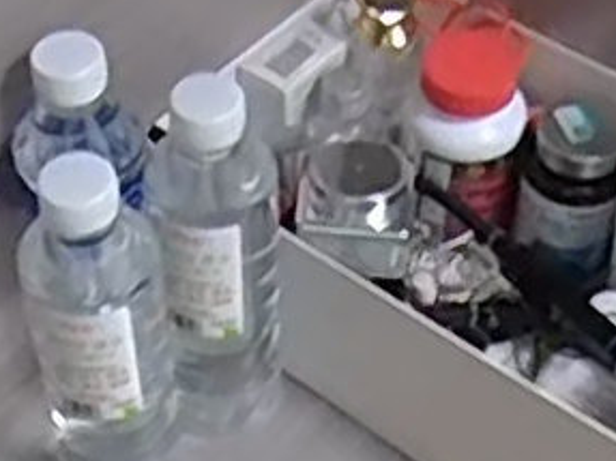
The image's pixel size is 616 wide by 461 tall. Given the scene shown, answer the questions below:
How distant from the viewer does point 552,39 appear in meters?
0.76

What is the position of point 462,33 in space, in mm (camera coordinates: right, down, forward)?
(83, -106, 739)

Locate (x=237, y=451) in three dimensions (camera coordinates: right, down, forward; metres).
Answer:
(-0.037, 0.116, 0.720)

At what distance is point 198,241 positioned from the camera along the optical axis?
60.1 centimetres

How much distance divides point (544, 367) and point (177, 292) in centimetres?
20.2

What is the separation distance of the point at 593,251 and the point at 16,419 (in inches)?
12.66

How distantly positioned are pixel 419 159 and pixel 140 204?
0.622 ft

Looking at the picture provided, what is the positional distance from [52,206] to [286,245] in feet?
0.49

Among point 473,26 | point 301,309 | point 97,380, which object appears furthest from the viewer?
point 473,26

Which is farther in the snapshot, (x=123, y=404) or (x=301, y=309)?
(x=301, y=309)

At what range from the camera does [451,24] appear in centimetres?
74.7

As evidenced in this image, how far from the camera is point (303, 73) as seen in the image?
743 millimetres

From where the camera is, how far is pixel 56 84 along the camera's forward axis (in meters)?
0.58

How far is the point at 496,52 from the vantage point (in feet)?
2.41

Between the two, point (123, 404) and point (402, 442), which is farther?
point (402, 442)

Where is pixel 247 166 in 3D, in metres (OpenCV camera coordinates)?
(-0.028, -0.029, 0.625)

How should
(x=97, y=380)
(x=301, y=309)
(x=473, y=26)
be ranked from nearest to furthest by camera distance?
1. (x=97, y=380)
2. (x=301, y=309)
3. (x=473, y=26)

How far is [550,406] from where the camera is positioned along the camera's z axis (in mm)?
601

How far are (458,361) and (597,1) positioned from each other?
227 mm

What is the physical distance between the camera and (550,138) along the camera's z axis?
0.73 m

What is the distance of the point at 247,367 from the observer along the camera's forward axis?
69.8 centimetres

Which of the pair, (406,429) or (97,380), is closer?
(97,380)

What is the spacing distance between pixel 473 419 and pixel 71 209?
222mm
